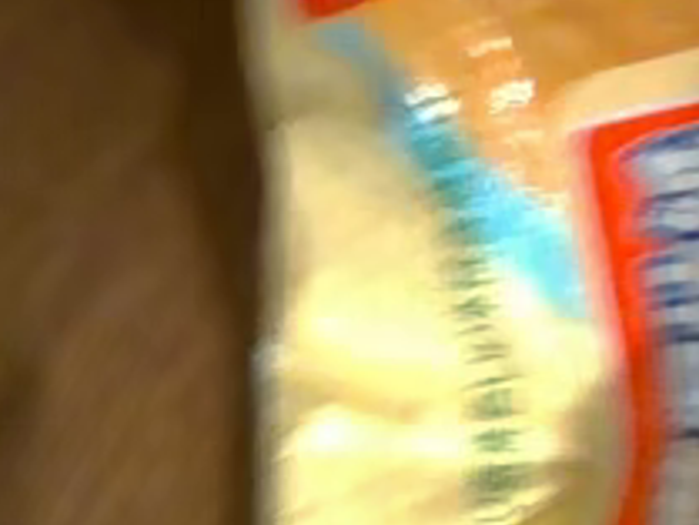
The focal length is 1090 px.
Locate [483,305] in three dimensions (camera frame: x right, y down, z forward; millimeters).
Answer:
(20, 7, 174)

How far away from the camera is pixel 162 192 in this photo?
216 millimetres

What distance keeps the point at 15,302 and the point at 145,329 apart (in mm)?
28

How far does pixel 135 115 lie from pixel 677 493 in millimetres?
122

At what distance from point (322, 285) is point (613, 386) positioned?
47 mm

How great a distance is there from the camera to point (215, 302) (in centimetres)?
21.2

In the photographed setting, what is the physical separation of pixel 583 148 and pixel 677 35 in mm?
20

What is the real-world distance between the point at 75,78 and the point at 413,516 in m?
0.112

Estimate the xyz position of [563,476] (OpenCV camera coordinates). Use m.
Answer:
(0.033, 0.034, 0.178)

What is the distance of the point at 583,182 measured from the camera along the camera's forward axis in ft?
0.556

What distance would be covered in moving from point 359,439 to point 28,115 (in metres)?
0.100

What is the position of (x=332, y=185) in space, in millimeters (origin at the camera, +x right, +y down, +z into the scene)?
(-3, -12, 177)

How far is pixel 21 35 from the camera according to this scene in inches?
8.75

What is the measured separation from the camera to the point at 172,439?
0.209m

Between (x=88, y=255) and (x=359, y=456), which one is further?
(x=88, y=255)

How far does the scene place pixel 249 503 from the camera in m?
0.206

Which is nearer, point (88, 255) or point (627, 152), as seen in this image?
point (627, 152)

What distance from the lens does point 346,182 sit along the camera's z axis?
177mm

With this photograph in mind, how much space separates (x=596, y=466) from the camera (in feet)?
0.579

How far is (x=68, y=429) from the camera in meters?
0.210
